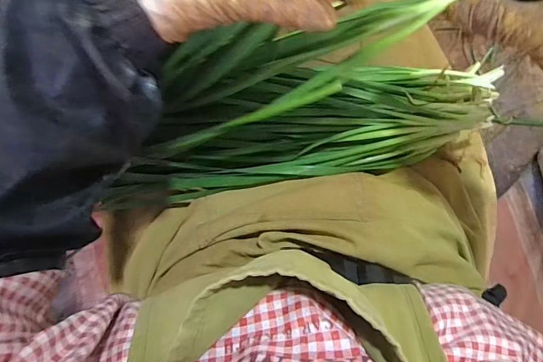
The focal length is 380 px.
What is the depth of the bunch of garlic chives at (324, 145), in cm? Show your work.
Edges: (140, 153), (496, 95)
Actual span ≈ 35.9 cm
Span in the image = sqrt((496 - 140)^2 + (153 - 95)^2) = 361 px
Distance from the camera = focal length * actual span / span in the image = 380 * 35.9 / 361 = 37.8 cm
